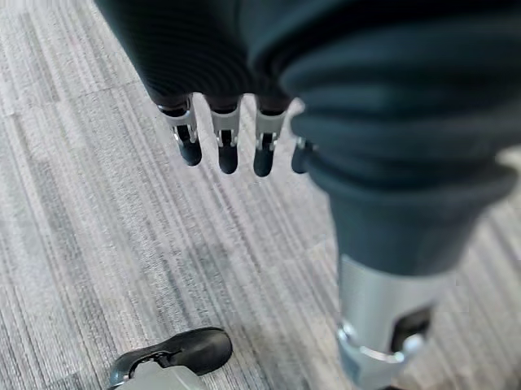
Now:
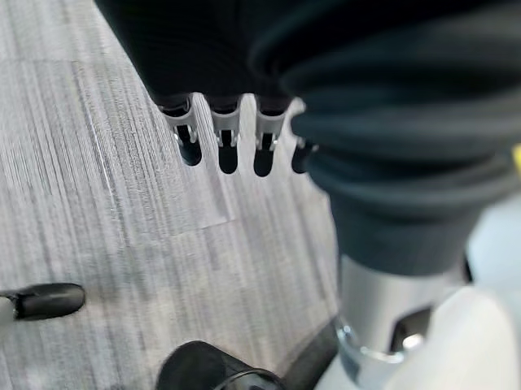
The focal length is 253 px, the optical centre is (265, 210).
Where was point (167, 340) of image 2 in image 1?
[334, 385]
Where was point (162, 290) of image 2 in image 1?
[314, 321]
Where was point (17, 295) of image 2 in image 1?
[164, 354]
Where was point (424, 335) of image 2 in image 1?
on the gripper
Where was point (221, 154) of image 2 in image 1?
on the gripper
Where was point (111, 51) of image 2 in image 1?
hidden
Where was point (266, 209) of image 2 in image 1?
hidden
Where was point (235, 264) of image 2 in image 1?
hidden
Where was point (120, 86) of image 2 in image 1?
hidden
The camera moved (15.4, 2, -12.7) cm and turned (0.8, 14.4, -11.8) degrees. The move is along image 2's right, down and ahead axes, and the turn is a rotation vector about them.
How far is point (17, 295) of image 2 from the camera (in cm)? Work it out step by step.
Same point in image 1: (164, 354)
Lens distortion: small
With the camera's turn undone = (164, 354) rotated by (-0.8, -14.4, 11.8) degrees = (44, 348)
Shift in y = 348 − 295 = 53 px
Pixels from centre = 348 − 210 = 138 px
Depth = (focal length × move down − pixels from centre × move ahead) ÷ shift = (253 × 2 − 138 × (-12.7)) ÷ 53 = (506 − (-1752.6)) ÷ 53 = 2258.6 ÷ 53 = 42.6 cm
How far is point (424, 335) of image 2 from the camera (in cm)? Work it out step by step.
Same point in image 1: it moves with the camera, so can't triangulate
Estimated depth ≈ 7.6 cm
